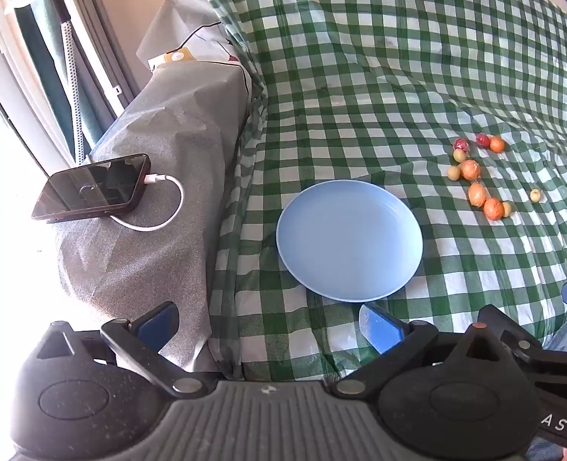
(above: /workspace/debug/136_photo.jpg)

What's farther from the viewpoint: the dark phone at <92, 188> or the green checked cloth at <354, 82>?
The green checked cloth.

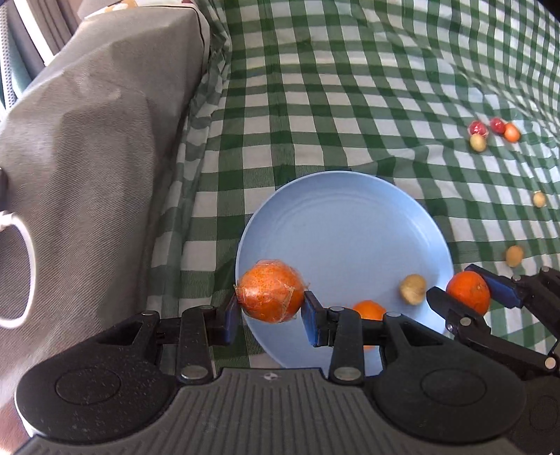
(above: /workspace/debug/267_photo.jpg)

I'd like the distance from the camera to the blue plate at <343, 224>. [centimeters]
24.1 cm.

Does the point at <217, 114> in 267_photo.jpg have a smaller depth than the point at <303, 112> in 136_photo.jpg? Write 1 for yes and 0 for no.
1

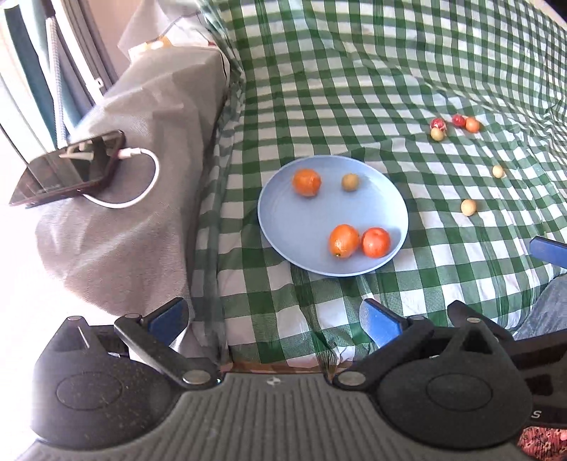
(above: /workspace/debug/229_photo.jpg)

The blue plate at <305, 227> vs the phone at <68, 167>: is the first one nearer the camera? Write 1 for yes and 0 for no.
0

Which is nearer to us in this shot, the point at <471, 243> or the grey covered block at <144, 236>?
The grey covered block at <144, 236>.

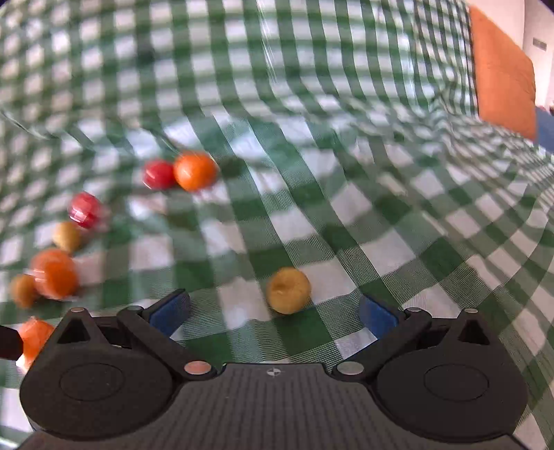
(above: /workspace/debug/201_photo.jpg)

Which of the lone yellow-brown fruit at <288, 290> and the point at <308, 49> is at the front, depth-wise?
The lone yellow-brown fruit at <288, 290>.

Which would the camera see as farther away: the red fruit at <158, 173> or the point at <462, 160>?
The point at <462, 160>.

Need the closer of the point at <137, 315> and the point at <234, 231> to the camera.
The point at <137, 315>.

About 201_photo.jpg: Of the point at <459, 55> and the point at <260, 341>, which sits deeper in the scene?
The point at <459, 55>.

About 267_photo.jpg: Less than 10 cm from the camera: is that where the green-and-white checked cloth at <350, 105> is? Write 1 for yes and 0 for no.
0

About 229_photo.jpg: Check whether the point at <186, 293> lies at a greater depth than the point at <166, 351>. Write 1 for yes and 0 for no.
1

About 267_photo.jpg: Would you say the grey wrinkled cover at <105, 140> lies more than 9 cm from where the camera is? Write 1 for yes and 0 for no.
1

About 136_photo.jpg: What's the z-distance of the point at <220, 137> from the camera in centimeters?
38.0 cm.

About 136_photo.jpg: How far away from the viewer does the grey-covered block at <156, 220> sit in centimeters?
24.9 cm.

